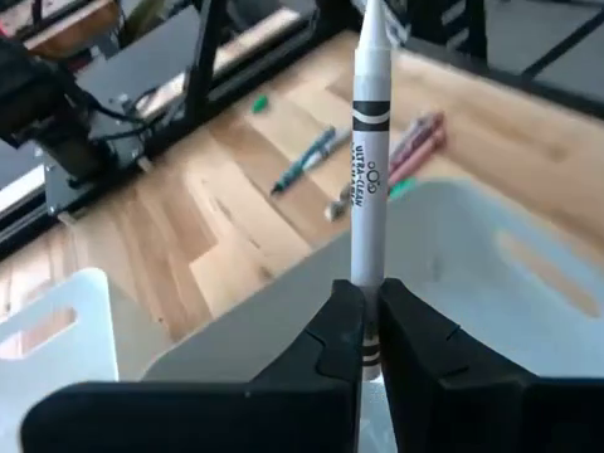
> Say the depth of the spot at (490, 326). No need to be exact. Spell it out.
Two hundred twenty-eight millimetres
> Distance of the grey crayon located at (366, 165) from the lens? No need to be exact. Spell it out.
Ninety-three millimetres
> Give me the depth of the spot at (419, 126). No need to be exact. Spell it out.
Three hundred fifty-four millimetres
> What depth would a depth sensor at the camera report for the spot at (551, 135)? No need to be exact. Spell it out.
Two hundred ninety-eight millimetres
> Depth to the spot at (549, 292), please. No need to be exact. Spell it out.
Two hundred twenty-six millimetres
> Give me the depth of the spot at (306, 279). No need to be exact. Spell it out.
Two hundred nine millimetres
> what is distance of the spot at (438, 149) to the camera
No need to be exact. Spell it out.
Three hundred thirty-six millimetres
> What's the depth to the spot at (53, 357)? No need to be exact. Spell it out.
Two hundred ninety-four millimetres
